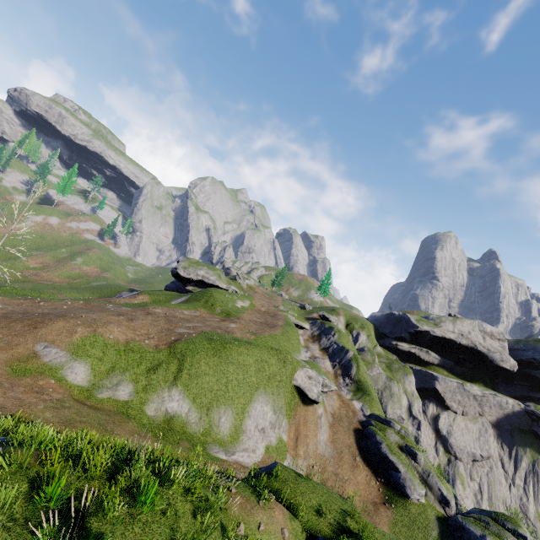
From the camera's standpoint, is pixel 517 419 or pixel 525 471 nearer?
pixel 525 471

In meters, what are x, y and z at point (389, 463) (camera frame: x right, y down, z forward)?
(10.32, 16.74, 23.34)

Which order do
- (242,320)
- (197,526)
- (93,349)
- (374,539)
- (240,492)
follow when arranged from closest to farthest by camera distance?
1. (197,526)
2. (240,492)
3. (374,539)
4. (93,349)
5. (242,320)

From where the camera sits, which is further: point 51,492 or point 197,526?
point 197,526

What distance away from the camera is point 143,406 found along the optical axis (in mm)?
18141

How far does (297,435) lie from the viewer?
2338 centimetres

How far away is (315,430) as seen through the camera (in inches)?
962

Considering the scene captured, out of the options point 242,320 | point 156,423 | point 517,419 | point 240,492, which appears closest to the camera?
point 240,492

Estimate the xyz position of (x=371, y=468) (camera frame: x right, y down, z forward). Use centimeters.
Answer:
(902, 1763, 2395)

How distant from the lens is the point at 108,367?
18906 mm

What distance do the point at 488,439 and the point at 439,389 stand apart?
34.0ft

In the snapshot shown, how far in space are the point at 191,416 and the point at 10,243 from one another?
78.7 m

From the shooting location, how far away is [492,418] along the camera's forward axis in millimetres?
49656

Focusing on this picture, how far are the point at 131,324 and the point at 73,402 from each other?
364 inches

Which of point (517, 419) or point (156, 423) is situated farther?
point (517, 419)

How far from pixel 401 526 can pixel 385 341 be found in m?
41.4

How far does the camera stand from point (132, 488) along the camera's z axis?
7676 mm

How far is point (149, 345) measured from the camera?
2214 cm

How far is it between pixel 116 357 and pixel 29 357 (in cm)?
489

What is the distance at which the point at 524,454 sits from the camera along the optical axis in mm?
46281

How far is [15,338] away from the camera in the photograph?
17.2 m

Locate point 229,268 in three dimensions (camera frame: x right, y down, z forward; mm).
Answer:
(-11430, -361, 77000)

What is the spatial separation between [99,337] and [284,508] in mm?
16599
